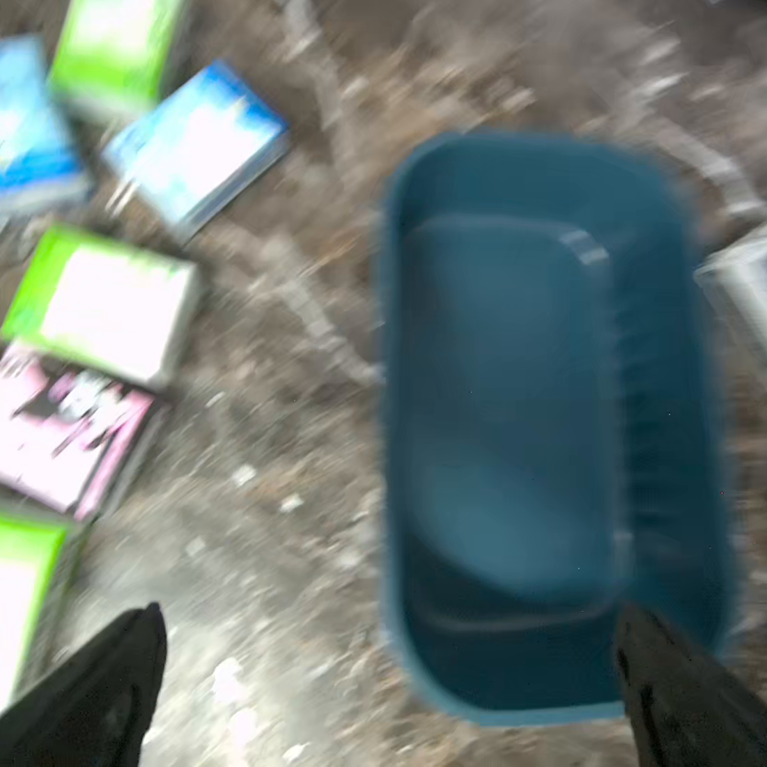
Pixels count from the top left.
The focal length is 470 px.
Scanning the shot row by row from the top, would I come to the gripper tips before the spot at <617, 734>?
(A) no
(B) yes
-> (B) yes
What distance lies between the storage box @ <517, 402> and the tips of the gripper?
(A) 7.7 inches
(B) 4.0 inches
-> (A) 7.7 inches
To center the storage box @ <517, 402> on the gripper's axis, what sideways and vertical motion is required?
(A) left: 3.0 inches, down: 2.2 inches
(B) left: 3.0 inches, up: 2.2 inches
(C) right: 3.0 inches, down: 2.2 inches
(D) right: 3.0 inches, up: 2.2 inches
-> (C) right: 3.0 inches, down: 2.2 inches
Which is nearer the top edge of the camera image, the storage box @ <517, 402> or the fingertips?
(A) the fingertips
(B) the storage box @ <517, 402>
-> (B) the storage box @ <517, 402>
